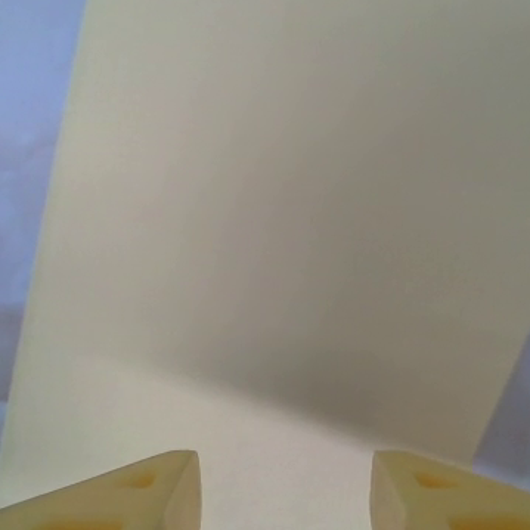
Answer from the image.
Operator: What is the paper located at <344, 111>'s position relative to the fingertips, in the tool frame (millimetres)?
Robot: right 10, up 52, forward 31
